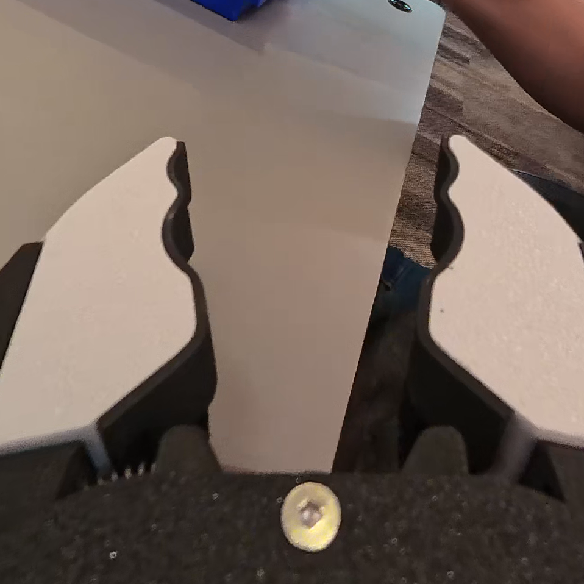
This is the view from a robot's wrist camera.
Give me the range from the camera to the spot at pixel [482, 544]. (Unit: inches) 2.1 inches
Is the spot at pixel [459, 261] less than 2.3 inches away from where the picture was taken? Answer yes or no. no
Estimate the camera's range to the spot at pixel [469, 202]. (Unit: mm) 96 millimeters
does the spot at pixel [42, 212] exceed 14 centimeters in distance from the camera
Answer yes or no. yes
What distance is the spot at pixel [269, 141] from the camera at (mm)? 328 millimeters
